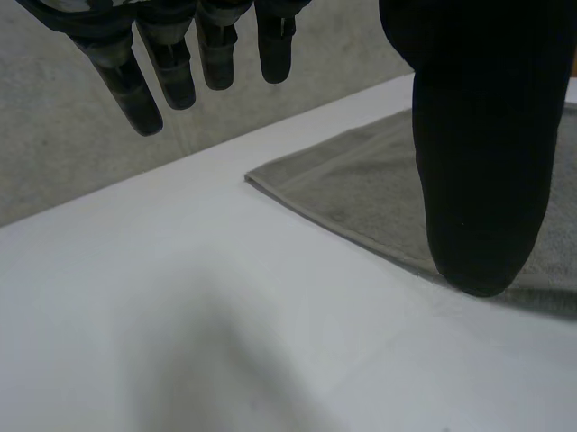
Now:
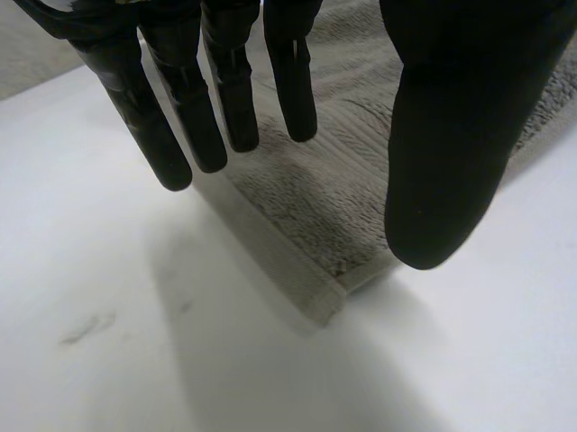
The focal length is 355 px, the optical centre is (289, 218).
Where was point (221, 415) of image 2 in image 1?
out of view
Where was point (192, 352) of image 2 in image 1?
out of view
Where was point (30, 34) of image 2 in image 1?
out of view
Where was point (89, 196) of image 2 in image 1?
out of view
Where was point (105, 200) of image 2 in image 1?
out of view
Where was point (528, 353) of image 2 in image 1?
out of view
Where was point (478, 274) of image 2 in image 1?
out of view
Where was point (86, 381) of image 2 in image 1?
out of view
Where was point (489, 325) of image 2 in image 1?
out of view
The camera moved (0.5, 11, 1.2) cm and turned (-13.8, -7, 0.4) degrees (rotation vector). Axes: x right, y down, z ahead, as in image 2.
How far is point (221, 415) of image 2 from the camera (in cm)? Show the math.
In image 1: out of view, so can't triangulate
Estimated depth ≈ 12.6 cm
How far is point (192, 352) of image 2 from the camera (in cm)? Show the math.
In image 1: out of view, so can't triangulate
Estimated depth ≈ 14.5 cm
